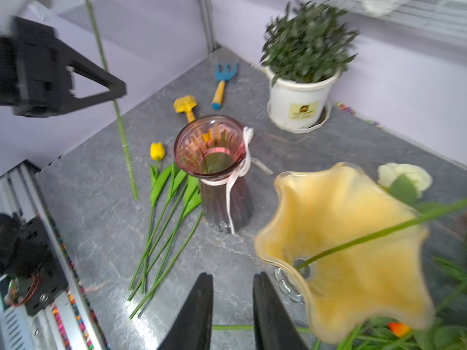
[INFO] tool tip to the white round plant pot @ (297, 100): 43.4 cm
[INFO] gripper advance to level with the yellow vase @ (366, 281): 7.8 cm
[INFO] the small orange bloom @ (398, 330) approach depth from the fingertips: 10.9 cm
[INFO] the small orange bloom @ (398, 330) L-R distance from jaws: Right 24.5 cm
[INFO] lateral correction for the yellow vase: Right
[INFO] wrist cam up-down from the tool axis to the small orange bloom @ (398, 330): Down 24.4 cm
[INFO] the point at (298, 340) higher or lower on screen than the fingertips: Lower
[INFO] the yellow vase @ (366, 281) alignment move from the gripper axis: Right 13.7 cm / down 10.1 cm
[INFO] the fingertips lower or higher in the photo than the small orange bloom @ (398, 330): Higher
